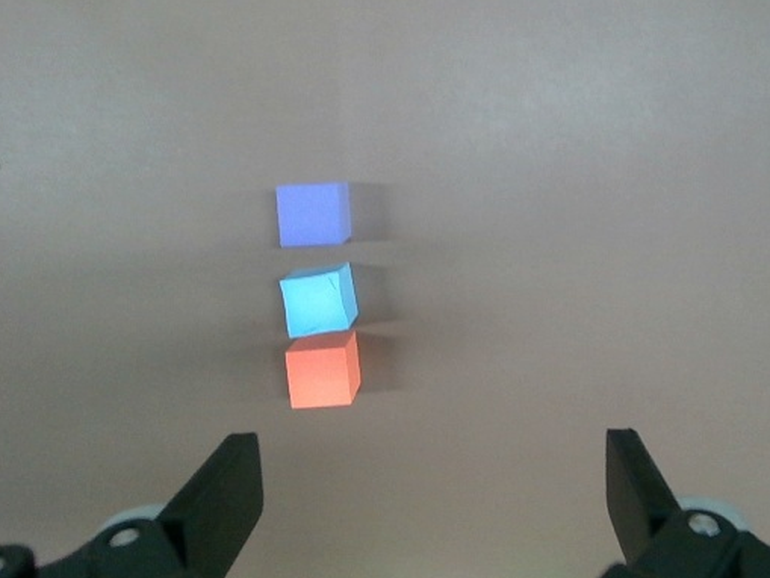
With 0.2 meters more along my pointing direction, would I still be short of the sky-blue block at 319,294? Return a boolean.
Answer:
true
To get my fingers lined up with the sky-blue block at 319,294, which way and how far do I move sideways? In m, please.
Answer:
0.138 meters left
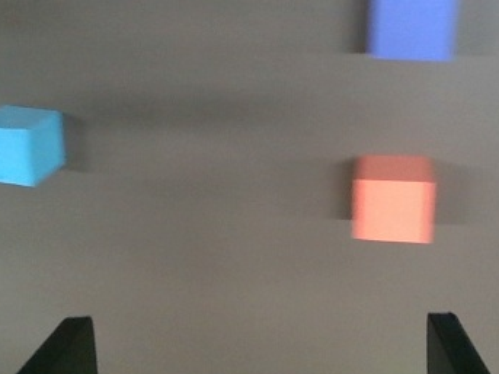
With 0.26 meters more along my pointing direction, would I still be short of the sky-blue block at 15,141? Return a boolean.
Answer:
true
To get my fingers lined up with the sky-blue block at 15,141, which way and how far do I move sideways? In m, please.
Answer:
0.252 meters left
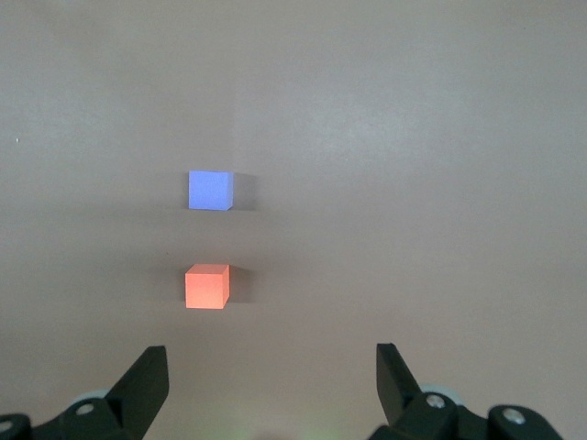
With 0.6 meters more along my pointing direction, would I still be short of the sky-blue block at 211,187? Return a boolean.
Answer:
false
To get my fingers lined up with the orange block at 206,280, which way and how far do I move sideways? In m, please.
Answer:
0.131 meters left
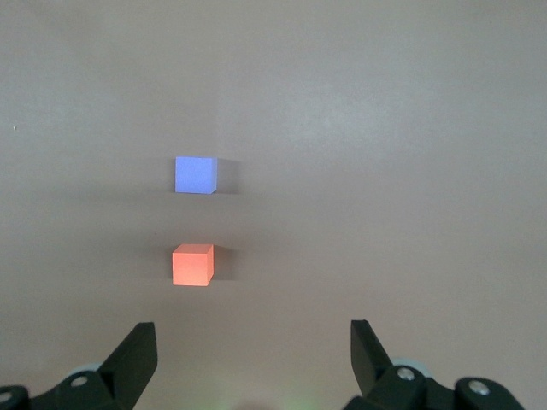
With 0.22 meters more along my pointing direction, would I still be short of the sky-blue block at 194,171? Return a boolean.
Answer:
true
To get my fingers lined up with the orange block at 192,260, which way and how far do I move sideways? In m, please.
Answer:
0.131 meters left
